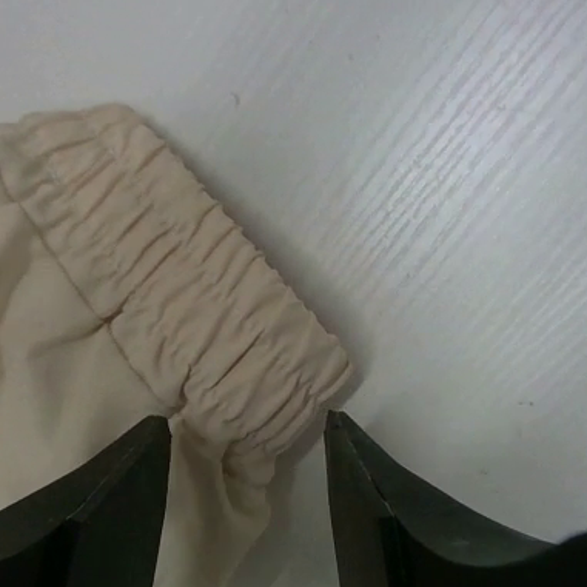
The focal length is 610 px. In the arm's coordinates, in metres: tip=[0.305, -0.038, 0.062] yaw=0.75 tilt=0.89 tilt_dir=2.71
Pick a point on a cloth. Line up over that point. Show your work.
Cloth: pixel (43, 290)
Spot straight below the gripper: (269, 418)
Offset right in the image ~ -0.064 m
Offset up in the image ~ 0.035 m
Image right, in the arm's axes = (cos(yaw), sin(yaw)) = (cos(0.75), sin(0.75)) = (0.732, 0.682)
Image up, in the arm's axes = (-sin(yaw), cos(yaw)) = (-0.682, 0.732)
Move = offset right * image right + offset up * image up = -0.064 * (0.732, 0.682) + 0.035 * (-0.682, 0.732) = (-0.071, -0.018) m
New position = tip + move = (0.305, -0.038) + (-0.071, -0.018) = (0.234, -0.056) m
Distance to move = sqrt((-0.071)**2 + (-0.018)**2) = 0.073 m
Lined up before moving (within 0.02 m)? 0.073 >= 0.02, so no
